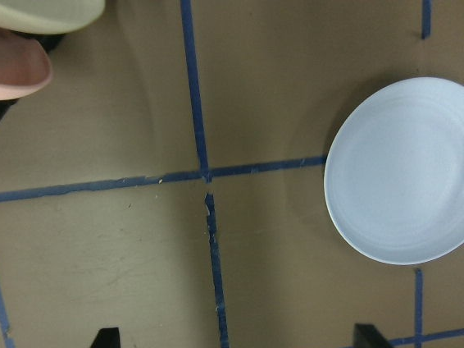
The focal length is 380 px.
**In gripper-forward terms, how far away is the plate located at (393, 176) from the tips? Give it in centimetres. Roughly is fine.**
approx. 27 cm

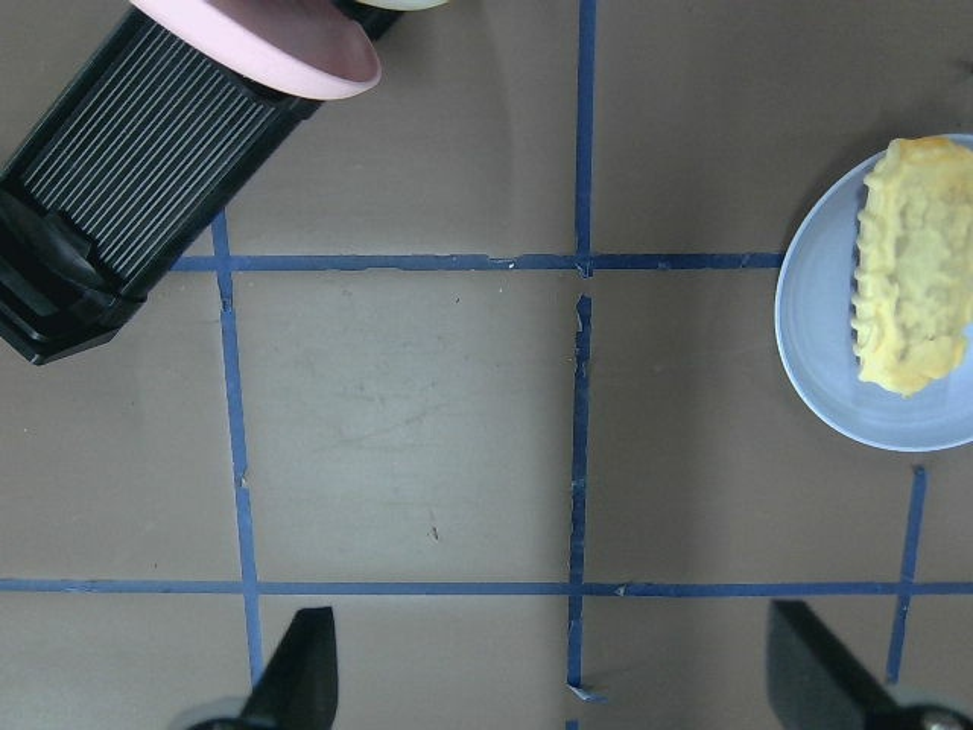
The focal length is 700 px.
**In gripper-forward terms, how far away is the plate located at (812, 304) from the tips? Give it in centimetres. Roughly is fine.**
approx. 32 cm

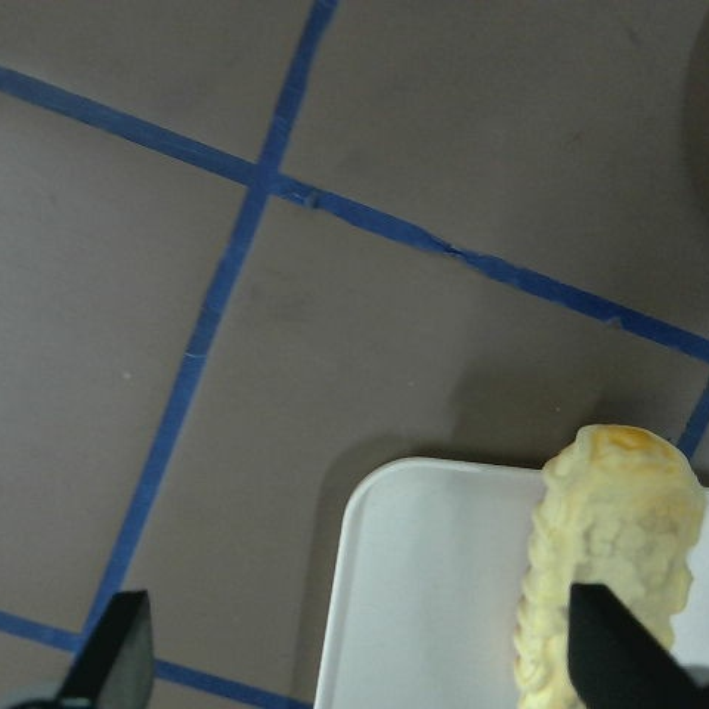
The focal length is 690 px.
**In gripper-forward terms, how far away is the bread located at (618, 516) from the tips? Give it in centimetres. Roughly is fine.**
approx. 12 cm

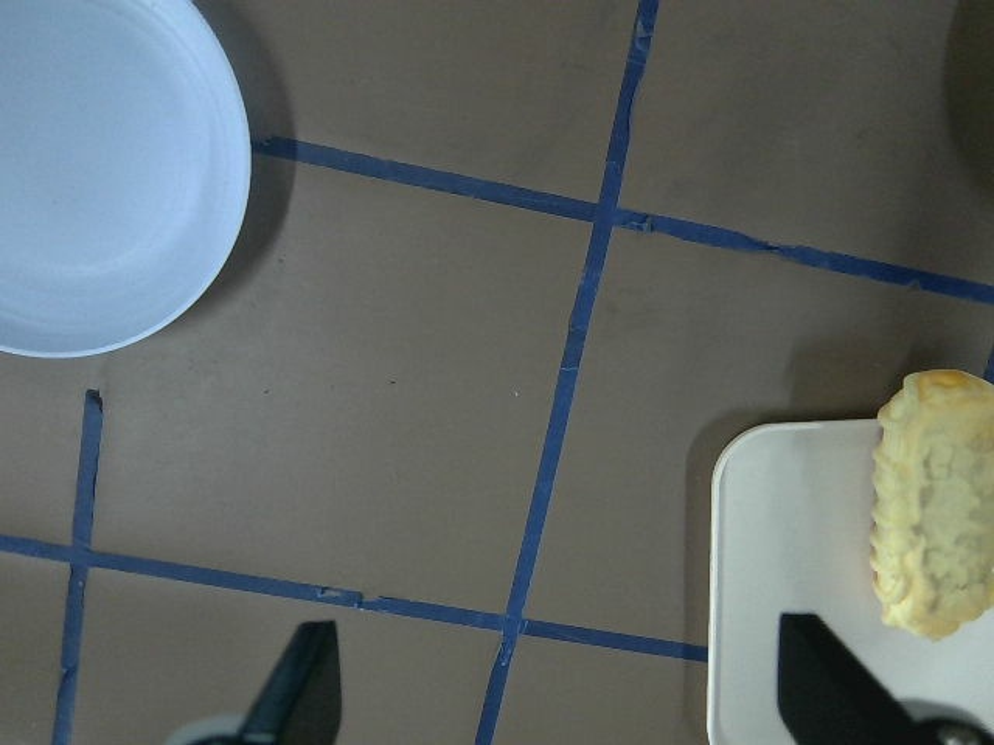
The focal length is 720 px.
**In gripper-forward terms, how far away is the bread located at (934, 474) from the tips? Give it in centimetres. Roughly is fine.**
approx. 20 cm

